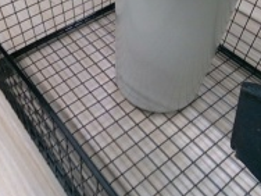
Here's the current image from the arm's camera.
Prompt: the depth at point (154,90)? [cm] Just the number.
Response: 24.8

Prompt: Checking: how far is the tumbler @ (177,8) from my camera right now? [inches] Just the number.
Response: 6.9

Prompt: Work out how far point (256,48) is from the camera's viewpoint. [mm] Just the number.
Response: 333

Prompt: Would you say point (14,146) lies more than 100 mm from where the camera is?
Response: yes

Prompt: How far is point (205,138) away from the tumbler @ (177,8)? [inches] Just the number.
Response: 5.1

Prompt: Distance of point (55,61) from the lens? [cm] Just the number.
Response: 30.5

